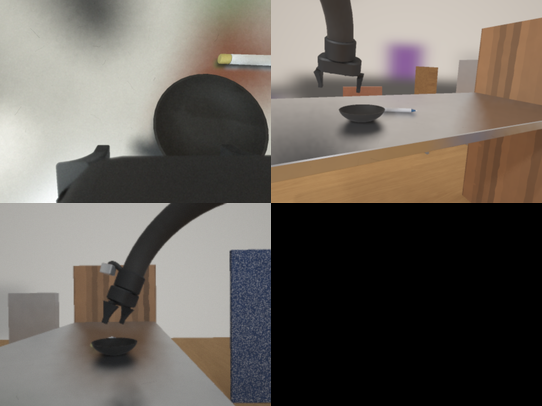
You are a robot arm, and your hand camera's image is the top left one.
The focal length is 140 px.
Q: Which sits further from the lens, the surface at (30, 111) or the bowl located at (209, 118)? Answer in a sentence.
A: Between the bowl located at (209, 118) and the surface at (30, 111), the more distant from the lens is the surface at (30, 111).
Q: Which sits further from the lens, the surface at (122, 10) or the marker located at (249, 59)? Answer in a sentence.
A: Between the marker located at (249, 59) and the surface at (122, 10), the more distant from the lens is the surface at (122, 10).
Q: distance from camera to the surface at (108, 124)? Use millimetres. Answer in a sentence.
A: Measured from the camera, the surface at (108, 124) is 211mm away.
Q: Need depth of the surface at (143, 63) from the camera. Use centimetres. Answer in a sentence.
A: Along the camera's viewing axis, the surface at (143, 63) is 22.8cm out.
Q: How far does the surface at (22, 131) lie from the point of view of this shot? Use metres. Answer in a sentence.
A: The camera is separated from the surface at (22, 131) by 0.222m.
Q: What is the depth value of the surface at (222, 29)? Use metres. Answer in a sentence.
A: The range from the camera to the surface at (222, 29) is 0.228m.
